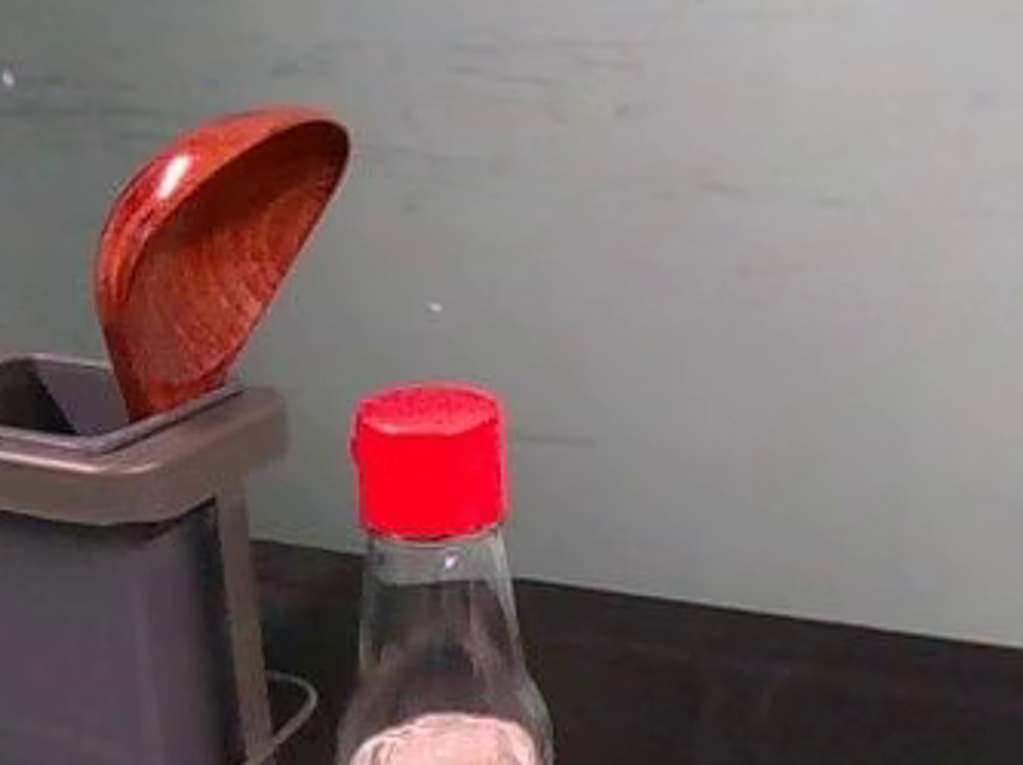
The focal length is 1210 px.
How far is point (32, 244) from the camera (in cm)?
90.9
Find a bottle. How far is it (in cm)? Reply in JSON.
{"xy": [446, 735], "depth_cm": 24.9}
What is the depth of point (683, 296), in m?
0.801
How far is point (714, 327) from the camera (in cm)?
80.4
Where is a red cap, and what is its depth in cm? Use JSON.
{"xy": [428, 440], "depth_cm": 22.2}
